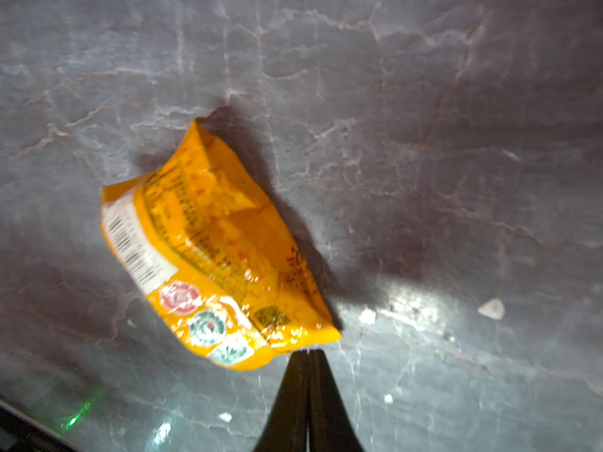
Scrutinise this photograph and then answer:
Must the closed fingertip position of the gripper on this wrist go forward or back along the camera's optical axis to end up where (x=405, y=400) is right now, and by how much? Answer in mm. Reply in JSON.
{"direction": "forward", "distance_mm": 27}

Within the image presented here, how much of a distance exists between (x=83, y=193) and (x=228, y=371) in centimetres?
12.4

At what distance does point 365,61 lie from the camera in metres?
0.089

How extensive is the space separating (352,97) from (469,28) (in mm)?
40

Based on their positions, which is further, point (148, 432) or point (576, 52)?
point (148, 432)

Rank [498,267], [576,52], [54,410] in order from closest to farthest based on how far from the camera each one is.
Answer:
[576,52], [498,267], [54,410]

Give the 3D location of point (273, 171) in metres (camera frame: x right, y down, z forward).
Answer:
(-0.012, -0.022, 0.109)

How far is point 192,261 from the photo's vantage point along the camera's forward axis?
0.310 ft

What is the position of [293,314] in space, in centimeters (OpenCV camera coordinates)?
(-0.3, 3.3, 10.2)

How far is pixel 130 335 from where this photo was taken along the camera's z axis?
16.3cm

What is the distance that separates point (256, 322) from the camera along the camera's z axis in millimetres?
100

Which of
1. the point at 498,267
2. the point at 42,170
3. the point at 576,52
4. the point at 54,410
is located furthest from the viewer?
the point at 54,410

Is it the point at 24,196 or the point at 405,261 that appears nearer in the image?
the point at 405,261

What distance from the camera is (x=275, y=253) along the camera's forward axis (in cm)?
10.2

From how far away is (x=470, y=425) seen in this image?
0.117m

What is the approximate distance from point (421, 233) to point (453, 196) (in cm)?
1.7

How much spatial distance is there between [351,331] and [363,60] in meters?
0.106

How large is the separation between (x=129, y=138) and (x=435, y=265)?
5.89 inches

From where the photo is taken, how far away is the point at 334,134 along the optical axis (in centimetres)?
9.8

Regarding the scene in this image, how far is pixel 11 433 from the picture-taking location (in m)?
0.233

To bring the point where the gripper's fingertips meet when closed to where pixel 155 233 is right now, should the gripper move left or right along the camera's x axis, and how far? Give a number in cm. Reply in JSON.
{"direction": "left", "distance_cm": 5.6}

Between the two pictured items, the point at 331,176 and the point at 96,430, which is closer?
the point at 331,176

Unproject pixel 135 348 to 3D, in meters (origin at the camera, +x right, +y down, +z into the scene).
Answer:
(-0.107, 0.074, 0.166)

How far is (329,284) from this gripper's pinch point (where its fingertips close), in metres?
0.034

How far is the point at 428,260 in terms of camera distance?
0.102 metres

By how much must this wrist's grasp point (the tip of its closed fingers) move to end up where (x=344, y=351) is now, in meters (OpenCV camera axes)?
(0.019, 0.007, 0.029)

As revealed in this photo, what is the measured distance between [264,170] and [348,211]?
0.039 m
